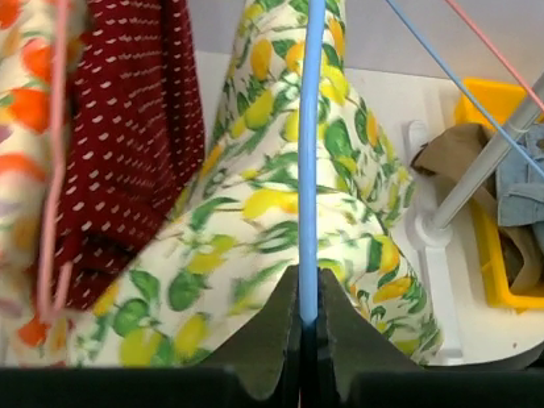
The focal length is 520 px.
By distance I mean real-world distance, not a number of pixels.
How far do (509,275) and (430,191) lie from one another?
16.6cm

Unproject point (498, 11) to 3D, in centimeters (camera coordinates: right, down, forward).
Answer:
(33.6, -28.7, 73.1)

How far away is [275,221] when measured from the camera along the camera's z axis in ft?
0.62

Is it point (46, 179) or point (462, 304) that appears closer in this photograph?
point (46, 179)

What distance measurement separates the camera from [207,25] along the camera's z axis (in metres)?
0.77

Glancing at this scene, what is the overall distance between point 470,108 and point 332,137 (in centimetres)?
61.7

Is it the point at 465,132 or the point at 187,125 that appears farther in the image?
the point at 465,132

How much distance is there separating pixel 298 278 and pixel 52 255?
0.711ft

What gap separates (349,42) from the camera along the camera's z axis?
0.79 m

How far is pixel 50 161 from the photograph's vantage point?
11.69 inches

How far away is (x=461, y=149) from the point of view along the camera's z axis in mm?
673

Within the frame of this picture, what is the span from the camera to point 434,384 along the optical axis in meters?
0.03

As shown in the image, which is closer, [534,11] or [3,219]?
[3,219]

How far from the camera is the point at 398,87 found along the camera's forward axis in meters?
0.83

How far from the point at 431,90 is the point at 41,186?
0.70 metres

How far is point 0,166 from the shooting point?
281mm

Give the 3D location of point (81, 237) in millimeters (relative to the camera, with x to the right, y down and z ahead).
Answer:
(-109, 19, 306)
